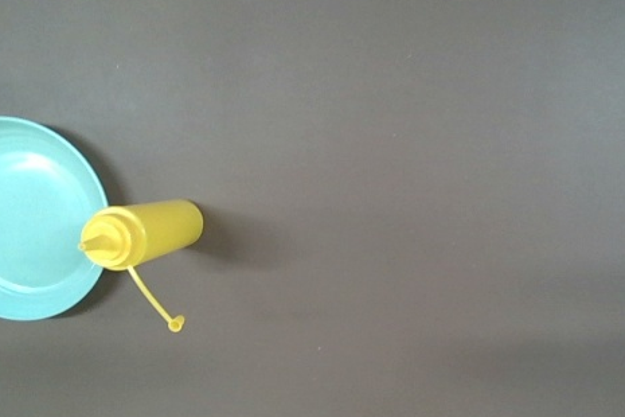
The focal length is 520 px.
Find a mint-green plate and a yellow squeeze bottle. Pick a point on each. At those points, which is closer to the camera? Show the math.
Mint-green plate: pixel (7, 193), depth: about 51.9 cm
Yellow squeeze bottle: pixel (122, 236), depth: about 37.3 cm
Depths: 37.3 < 51.9
Answer: yellow squeeze bottle
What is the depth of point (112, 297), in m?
0.54
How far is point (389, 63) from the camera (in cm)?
48.2
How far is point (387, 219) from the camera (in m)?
0.51
